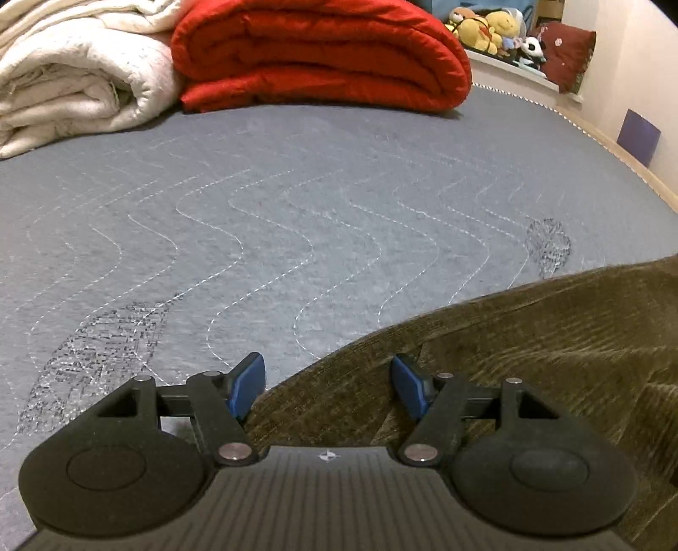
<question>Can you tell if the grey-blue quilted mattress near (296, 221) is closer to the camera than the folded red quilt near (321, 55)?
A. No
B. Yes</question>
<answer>B</answer>
